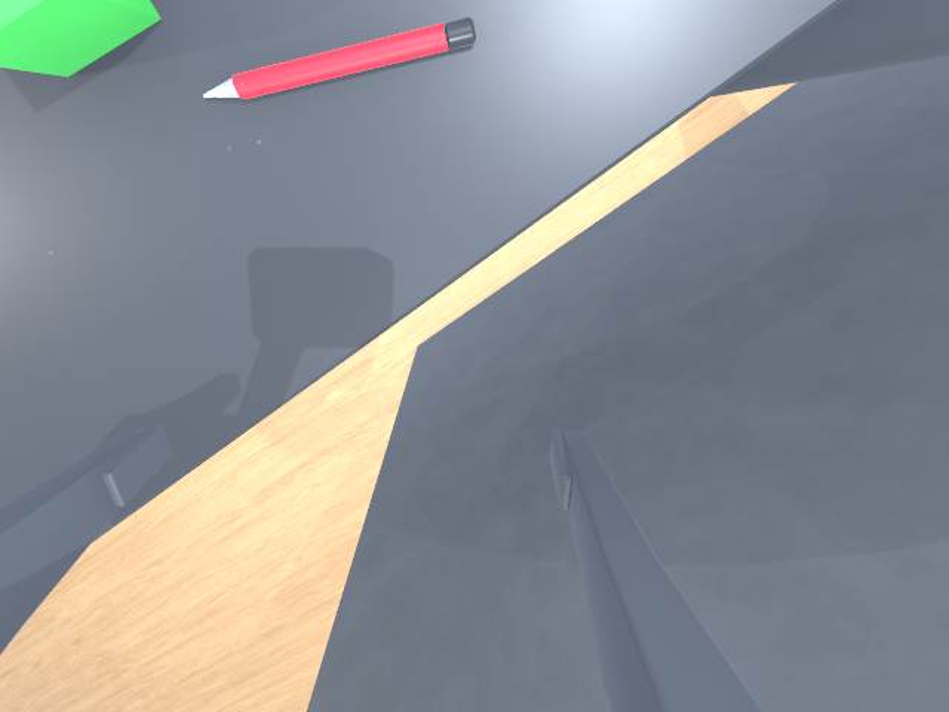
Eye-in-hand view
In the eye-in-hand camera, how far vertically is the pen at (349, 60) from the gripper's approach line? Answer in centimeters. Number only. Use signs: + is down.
-9.0

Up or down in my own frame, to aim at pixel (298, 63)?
up

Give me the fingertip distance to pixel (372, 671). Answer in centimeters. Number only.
42.2

